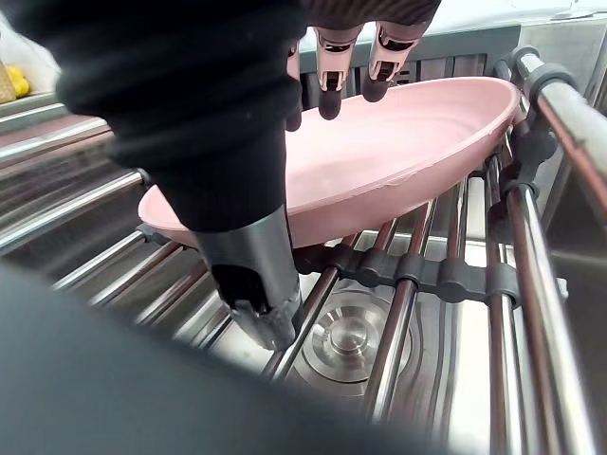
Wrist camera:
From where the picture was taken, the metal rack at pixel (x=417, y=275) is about 11.6 centimeters away.
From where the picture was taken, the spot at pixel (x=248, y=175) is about 5.5 centimeters away.
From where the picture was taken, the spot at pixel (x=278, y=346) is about 8.1 centimeters away.
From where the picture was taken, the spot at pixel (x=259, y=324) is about 7.7 centimeters away.
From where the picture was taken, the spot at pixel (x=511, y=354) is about 6.9 centimeters away.
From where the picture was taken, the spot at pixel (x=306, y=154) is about 27.9 centimeters away.
